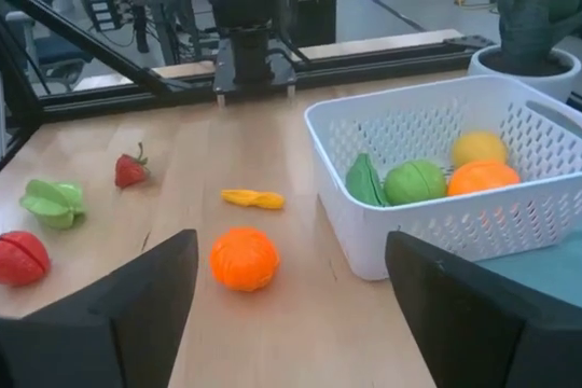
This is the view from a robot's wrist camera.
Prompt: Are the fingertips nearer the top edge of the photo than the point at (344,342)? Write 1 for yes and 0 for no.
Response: 1.

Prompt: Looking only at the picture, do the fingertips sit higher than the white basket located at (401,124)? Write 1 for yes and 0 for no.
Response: 0.

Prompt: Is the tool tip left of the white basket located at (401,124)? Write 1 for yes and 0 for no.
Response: 1

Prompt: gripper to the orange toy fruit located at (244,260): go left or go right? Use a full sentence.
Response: Compared with the jaws, the orange toy fruit located at (244,260) is off to the left.

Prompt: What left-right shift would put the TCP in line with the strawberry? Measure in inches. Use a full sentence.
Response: Measured left/right from the fingertips, the strawberry sits 6.2 in to the left.

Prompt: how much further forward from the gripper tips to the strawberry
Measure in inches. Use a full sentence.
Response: The along-axis distance from the fingertips to the strawberry works out to 10.9 in.

